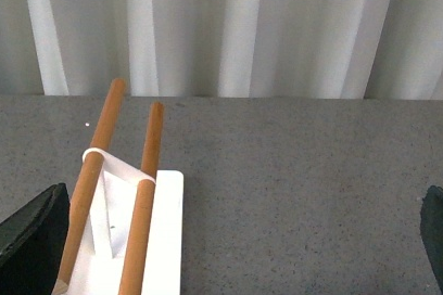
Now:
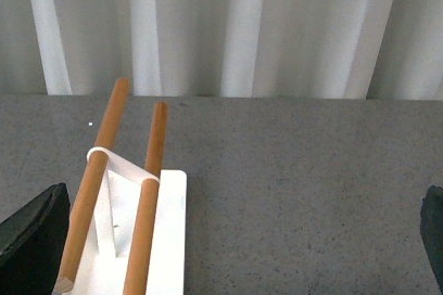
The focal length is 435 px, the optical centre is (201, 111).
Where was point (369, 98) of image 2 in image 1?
[367, 97]
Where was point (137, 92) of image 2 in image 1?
[134, 93]
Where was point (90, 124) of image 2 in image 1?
[87, 124]
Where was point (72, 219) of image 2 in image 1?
[70, 219]
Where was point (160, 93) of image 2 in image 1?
[157, 94]
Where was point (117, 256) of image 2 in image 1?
[113, 257]
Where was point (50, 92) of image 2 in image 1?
[47, 93]
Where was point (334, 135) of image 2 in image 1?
[332, 134]
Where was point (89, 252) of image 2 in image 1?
[85, 253]
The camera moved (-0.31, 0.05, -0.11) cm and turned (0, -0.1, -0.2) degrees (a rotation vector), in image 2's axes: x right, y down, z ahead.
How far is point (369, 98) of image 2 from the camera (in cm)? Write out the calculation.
Match in image 1: (367, 97)
Lens distortion: small
With the camera's turn undone = (367, 97) rotated by (0, 0.1, 0.2) degrees = (368, 98)
Shift in x = 368 - 369 = -1 px, too small to triangulate
Estimated depth ≈ 75.0 cm
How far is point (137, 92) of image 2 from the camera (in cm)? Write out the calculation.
Match in image 1: (134, 93)
Lens distortion: small
With the camera's turn undone = (134, 93) rotated by (0, 0.1, 0.2) degrees = (135, 93)
Shift in x = 135 - 137 = -2 px, too small to triangulate
Estimated depth ≈ 70.7 cm
